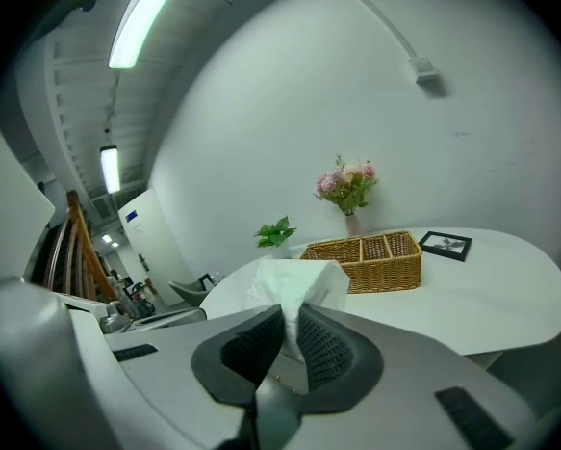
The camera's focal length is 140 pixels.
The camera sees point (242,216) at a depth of 992 mm.
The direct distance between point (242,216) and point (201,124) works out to 779 mm.
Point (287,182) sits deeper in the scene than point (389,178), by 250 mm.
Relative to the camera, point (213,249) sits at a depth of 1423 mm.
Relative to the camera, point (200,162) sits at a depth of 1060 mm.
